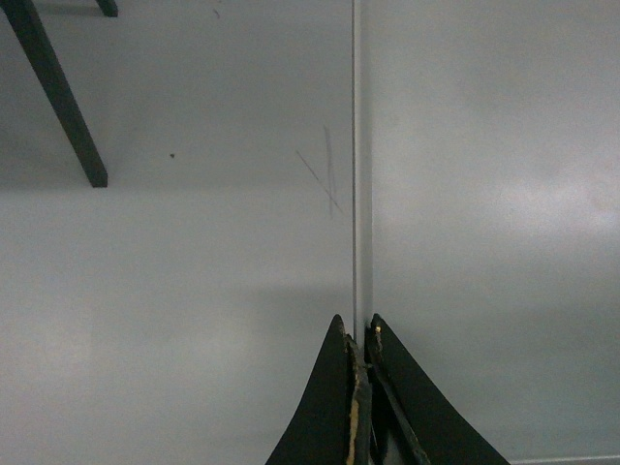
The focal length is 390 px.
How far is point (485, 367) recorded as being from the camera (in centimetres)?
10.7

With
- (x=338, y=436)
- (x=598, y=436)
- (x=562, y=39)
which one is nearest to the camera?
(x=338, y=436)

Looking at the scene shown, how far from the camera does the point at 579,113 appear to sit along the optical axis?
12.5cm

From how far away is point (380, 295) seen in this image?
108 mm

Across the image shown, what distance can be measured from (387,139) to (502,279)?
0.178 ft

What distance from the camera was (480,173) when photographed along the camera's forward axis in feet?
0.389

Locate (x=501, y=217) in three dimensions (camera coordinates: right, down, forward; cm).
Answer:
(5.5, -0.7, 11.7)

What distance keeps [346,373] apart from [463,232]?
0.059 metres

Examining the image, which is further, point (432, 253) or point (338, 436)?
point (432, 253)

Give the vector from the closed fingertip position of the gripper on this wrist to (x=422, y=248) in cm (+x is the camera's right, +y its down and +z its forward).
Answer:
(2.1, -2.0, 1.1)

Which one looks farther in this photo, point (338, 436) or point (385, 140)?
point (385, 140)

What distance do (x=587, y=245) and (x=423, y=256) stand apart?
2.07 inches

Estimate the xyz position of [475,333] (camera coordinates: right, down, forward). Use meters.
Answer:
(0.043, 0.026, 0.108)

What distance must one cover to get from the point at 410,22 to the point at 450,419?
0.122 m

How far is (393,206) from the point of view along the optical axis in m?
0.116

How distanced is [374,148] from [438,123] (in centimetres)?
2.1

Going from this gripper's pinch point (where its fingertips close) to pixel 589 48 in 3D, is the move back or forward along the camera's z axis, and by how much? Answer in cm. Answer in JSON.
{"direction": "forward", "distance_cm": 3.0}

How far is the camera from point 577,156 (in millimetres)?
124

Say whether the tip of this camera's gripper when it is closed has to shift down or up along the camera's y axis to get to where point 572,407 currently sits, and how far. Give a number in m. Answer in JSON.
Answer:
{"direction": "down", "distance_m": 0.024}

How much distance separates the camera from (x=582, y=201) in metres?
0.122

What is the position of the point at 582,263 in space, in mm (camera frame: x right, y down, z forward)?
(79, 7, 116)

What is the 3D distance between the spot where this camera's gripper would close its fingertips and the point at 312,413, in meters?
0.035

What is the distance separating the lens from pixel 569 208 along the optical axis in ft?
0.396

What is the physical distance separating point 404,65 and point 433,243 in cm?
6.0

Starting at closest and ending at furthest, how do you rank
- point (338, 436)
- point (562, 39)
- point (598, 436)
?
point (338, 436), point (598, 436), point (562, 39)

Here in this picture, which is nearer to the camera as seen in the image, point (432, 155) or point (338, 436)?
point (338, 436)

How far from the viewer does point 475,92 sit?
0.125 m
